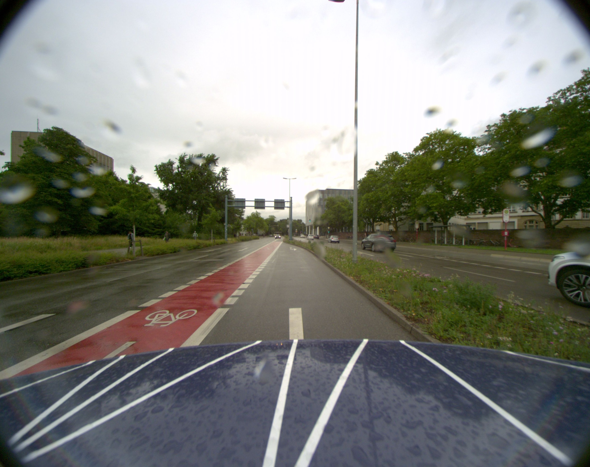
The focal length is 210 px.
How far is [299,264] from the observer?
1118cm

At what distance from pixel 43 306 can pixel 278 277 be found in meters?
6.36

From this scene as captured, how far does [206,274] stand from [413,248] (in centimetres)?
2456

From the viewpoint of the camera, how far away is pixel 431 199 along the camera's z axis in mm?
28188

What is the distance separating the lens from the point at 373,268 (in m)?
8.26

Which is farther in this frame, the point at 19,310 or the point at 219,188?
the point at 219,188

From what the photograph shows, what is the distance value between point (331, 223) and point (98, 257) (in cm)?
6501

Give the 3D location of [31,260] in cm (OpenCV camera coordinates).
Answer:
(-1033, 94, 809)

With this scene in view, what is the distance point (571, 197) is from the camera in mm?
18803

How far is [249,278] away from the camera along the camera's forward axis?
7.93 m

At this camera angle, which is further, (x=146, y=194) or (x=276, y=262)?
(x=146, y=194)

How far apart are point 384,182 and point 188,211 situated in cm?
4105

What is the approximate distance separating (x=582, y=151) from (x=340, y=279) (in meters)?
27.6

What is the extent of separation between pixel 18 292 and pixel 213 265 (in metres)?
6.49

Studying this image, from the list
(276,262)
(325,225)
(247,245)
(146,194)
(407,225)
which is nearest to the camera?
(276,262)

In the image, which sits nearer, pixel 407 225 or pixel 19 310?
pixel 19 310

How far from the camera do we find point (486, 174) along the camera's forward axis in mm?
22764

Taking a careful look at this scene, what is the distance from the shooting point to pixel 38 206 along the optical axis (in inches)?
742

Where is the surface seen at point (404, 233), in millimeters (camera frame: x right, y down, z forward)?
(21304, -469, 40717)

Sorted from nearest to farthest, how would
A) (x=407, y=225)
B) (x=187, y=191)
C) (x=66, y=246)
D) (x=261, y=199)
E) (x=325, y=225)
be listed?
(x=66, y=246) < (x=261, y=199) < (x=187, y=191) < (x=407, y=225) < (x=325, y=225)

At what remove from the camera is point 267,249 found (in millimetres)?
22805

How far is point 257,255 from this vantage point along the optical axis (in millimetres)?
16895

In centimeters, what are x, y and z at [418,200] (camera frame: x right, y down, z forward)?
(1921, -559, 3257)
